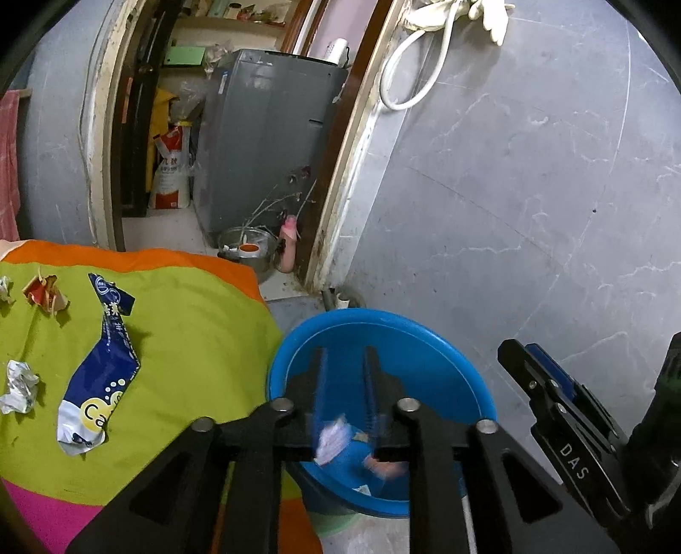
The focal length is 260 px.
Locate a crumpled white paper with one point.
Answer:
(18,385)

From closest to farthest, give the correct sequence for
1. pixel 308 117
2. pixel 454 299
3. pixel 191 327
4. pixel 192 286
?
1. pixel 191 327
2. pixel 192 286
3. pixel 454 299
4. pixel 308 117

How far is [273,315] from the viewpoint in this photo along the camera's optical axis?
0.87m

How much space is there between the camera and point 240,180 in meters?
0.91

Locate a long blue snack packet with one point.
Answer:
[101,366]

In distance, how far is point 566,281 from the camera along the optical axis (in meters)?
0.39

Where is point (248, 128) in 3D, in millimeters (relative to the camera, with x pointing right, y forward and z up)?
(-345, 793, 588)

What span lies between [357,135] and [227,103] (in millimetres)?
490

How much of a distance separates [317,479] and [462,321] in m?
0.57

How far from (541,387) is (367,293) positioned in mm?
824

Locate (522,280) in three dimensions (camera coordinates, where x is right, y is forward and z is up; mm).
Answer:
(397, 474, 14)

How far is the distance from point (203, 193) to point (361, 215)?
728 mm

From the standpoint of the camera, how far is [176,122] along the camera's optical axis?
1030mm

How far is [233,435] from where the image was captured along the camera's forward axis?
67 mm

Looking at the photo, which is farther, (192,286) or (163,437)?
(192,286)

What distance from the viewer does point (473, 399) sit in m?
0.29

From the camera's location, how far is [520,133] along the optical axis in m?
0.41

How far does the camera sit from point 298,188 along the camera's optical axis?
3.348 ft

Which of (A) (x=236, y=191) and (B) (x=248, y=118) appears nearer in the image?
(B) (x=248, y=118)
